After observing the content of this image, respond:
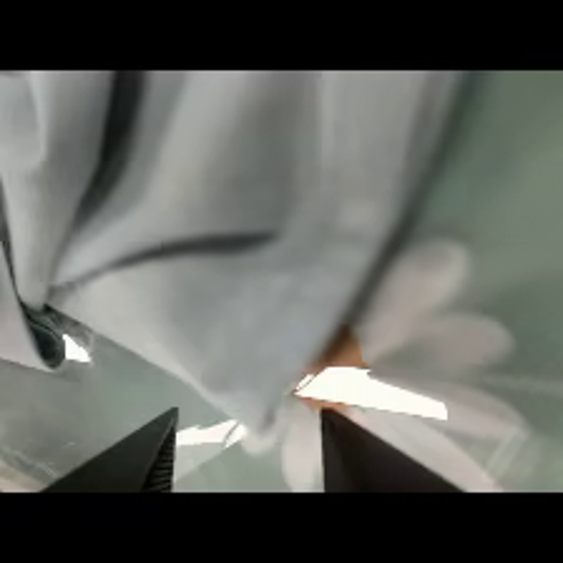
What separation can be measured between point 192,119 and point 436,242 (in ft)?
0.27

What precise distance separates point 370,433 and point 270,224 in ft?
0.23

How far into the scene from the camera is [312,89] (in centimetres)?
14.3

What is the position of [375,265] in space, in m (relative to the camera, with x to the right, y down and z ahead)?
(0.035, -0.013, 0.154)

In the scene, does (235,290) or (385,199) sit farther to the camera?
(235,290)

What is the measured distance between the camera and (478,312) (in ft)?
0.46

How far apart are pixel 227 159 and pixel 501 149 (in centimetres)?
7.9

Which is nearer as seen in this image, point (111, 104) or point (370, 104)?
point (370, 104)

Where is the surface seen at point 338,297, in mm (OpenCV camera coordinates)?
(27, -4, 169)

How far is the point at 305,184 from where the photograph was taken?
0.517 feet

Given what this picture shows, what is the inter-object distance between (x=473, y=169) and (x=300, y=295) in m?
0.07

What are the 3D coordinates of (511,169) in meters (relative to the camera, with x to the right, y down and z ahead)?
(0.055, -0.030, 0.119)

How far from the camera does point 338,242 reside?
15.9 centimetres

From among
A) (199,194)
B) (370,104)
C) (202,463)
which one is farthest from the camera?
(202,463)

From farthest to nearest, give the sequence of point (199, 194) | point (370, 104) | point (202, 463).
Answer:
point (202, 463) → point (199, 194) → point (370, 104)

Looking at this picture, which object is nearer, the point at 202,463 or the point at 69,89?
the point at 69,89

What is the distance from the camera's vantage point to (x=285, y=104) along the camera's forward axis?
150 mm

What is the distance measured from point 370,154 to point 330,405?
0.09 m

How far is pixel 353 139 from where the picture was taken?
0.464 feet

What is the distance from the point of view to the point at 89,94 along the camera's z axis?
191 mm

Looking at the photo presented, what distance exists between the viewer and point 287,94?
5.83 inches

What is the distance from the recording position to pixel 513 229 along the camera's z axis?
12.4 centimetres

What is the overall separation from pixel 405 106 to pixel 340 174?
25 mm
